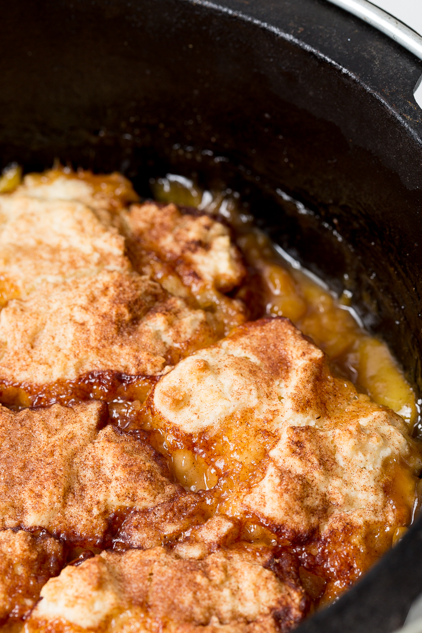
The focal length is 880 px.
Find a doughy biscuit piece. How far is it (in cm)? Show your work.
Pixel: (187, 243)
Edges: (127, 211), (243, 276)
Apparent size = sqrt((243 - 127)**2 + (276 - 211)**2) = 133 px
True size ~ 5.5 cm
Distance = focal length * true size / apparent size = 880 * 5.5 / 133 = 36.4 cm
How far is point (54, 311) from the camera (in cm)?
33.2
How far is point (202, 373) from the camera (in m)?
0.312
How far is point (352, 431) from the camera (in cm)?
30.3
